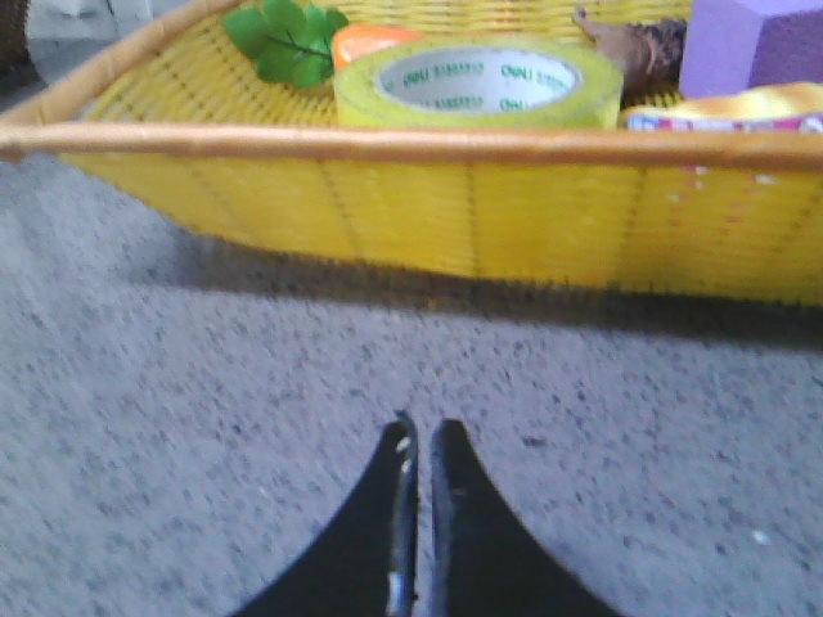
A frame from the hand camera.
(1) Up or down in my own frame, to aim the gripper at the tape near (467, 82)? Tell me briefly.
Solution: The gripper should go up.
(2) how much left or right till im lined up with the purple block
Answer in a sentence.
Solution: For the fingers to line up with the purple block, the hand should shift 14.8 cm right.
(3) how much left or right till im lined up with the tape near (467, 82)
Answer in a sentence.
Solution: For the fingers to line up with the tape near (467, 82), the hand should shift 2.6 cm right.
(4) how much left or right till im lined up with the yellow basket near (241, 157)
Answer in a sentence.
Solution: For the fingers to line up with the yellow basket, the hand should shift 5.2 cm left.
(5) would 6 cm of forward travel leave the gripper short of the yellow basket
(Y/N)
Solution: Y
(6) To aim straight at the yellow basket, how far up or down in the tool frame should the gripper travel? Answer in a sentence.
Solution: Aligning the fingers with the yellow basket, as seen in the wrist camera, takes a vertical move of 4.3 cm up.
